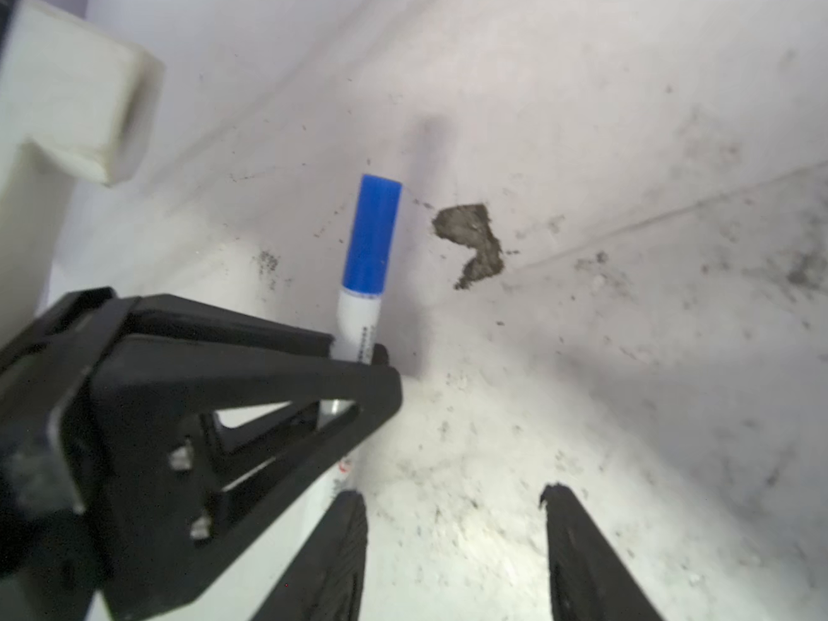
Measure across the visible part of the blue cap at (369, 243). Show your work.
Actual size ≈ 3.4 cm
Opposite edges: (361, 292), (381, 178)
Size in the image = √((381 - 361)² + (292 - 178)²) = 116 px
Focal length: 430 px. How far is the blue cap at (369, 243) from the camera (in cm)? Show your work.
Distance from the camera = focal length · actual size / size in the image = 430 · 3.4 / 116 = 12.6 cm
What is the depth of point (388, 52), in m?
0.172
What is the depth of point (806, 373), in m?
0.092
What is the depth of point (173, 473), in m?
0.106
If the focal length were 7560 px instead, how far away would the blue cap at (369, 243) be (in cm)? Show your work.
Distance from the camera = focal length · actual size / size in the image = 7560 · 3.4 / 116 = 221.6 cm
